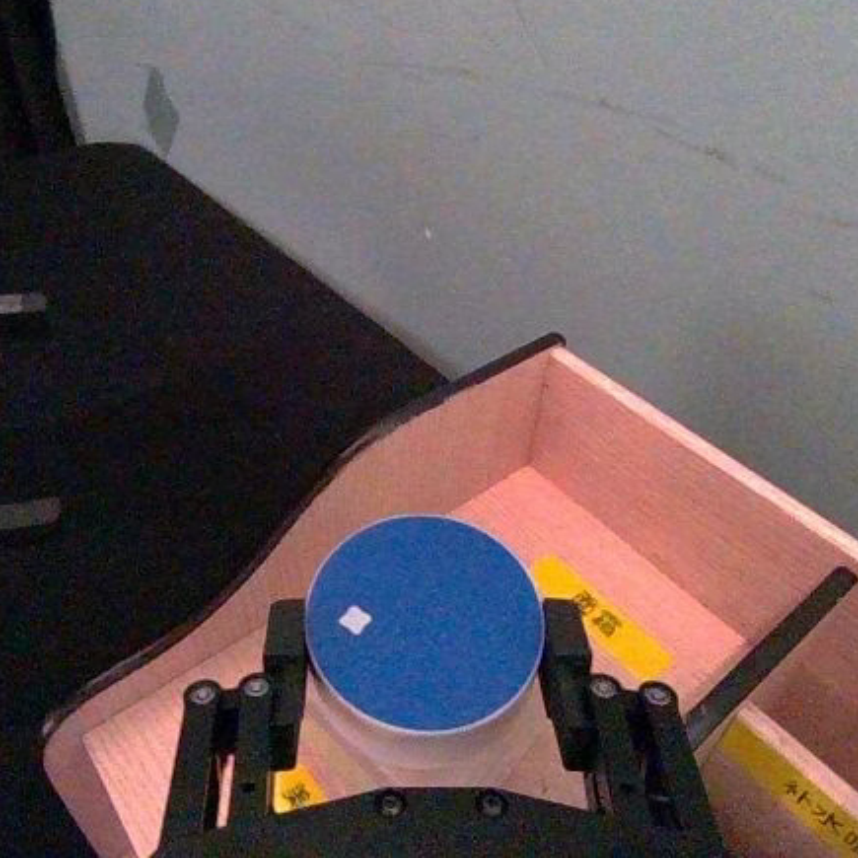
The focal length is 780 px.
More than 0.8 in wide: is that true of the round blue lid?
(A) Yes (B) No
A

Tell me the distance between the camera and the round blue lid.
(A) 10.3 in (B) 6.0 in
B

